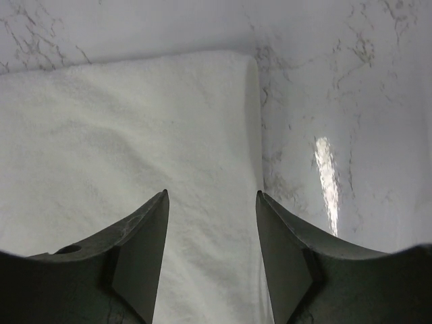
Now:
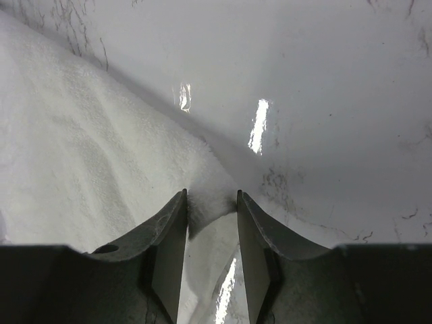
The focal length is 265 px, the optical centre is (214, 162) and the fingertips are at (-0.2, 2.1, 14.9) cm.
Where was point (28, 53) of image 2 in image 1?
[7, 87]
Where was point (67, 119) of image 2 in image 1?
[66, 122]
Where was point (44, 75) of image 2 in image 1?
[32, 95]
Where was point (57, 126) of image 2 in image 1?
[58, 135]
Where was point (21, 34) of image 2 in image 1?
out of view
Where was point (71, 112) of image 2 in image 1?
[70, 111]
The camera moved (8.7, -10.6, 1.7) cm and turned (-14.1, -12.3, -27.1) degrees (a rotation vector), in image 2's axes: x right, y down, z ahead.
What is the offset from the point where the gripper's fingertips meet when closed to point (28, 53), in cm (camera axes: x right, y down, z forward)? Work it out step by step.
Match in image 1: (7, 87)
Lens distortion: small
Without the rotation = (7, 87) rotated by (14.1, 12.3, 27.1) degrees = (133, -53)
Disparity in y = -53 - 53 = -106 px
Pixels from centre = -53 - 162 = -215 px
Depth = (focal length * move down - pixels from centre * move ahead) / disparity = (265 * (-10.6) - (-215) * 1.7) / (-106) = (-2809 - (-365.5)) / (-106) = -2443.5 / (-106) = 23.1 cm
Right of the camera ~ -16.5 cm
Down from the camera ~ -9.6 cm
Offset = (right, down, depth) - fingertips = (-16.5, -9.6, 23.1) - (-0.2, 2.1, 14.9) = (-16.3, -11.7, 8.2) cm
If I closed now, would that point be between the fingertips? no
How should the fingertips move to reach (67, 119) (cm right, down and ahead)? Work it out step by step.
Match in image 1: (66, 122)
Lens distortion: small
Without the rotation = (66, 122) rotated by (14.1, 12.3, 27.1) degrees = (171, 7)
Disparity in y = 7 - 119 = -112 px
Pixels from centre = 7 - 162 = -155 px
Depth = (focal length * move down - pixels from centre * move ahead) / disparity = (265 * (-10.6) - (-155) * 1.7) / (-112) = (-2809 - (-263.5)) / (-112) = -2545.5 / (-112) = 22.7 cm
Right of the camera ~ -12.7 cm
Down from the camera ~ -3.8 cm
Offset = (right, down, depth) - fingertips = (-12.7, -3.8, 22.7) - (-0.2, 2.1, 14.9) = (-12.5, -5.9, 7.8) cm
If I closed now, would that point be between the fingertips? no
